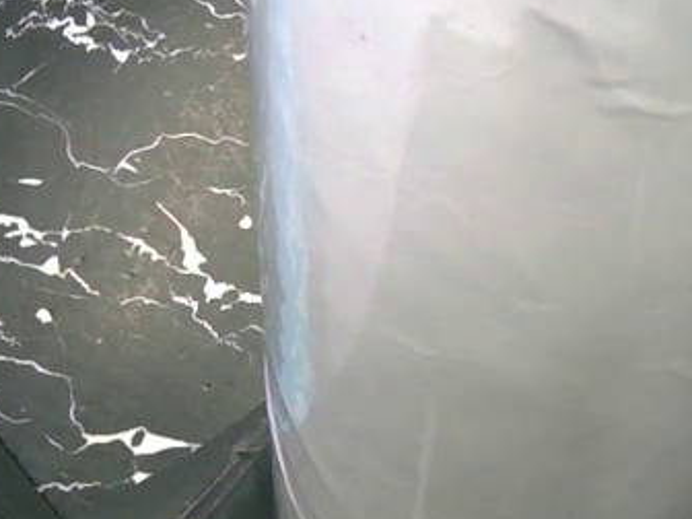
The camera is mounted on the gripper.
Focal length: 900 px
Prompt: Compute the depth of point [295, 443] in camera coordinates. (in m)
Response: That's 0.097 meters.

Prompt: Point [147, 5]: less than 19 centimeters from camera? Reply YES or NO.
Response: NO

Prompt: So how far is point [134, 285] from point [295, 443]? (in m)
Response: It's about 0.302 meters.

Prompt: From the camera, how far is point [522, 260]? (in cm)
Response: Its depth is about 7.2 centimeters.

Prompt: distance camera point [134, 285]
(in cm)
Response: About 38.8 centimeters from the camera.

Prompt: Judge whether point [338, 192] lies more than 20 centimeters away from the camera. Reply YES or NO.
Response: NO

